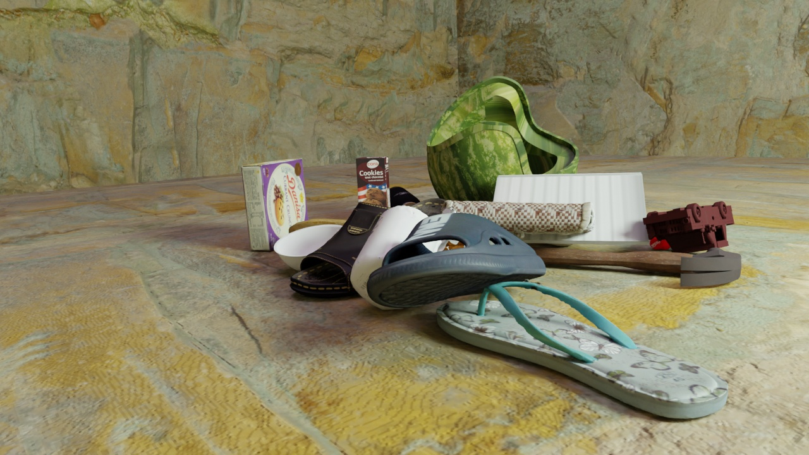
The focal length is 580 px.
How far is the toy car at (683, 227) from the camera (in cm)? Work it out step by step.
Endpoints: (647, 234), (733, 221)
Real span ≈ 11.7 cm
Span in pixels = √((733 - 647)² + (234 - 221)²) = 87 px
Depth = focal length · real span / span in pixels = 580 · 11.7 / 87 = 78.0 cm
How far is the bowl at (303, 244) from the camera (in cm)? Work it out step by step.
Endpoints: (293, 269), (338, 224)
Real span ≈ 8.9 cm
Span in pixels = √((338 - 293)² + (269 - 224)²) = 64 px
Depth = focal length · real span / span in pixels = 580 · 8.9 / 64 = 80.7 cm
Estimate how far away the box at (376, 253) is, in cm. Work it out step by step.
Endpoints: (425, 213), (363, 298)
Real span ≈ 12.0 cm
Span in pixels = √((425 - 363)² + (298 - 213)²) = 105 px
Depth = focal length · real span / span in pixels = 580 · 12.0 / 105 = 66.3 cm
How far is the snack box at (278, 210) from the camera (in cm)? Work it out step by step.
Endpoints: (271, 161), (271, 249)
Real span ≈ 15.4 cm
Span in pixels = 249 - 161 = 88 px
Depth = focal length · real span / span in pixels = 580 · 15.4 / 88 = 101.5 cm
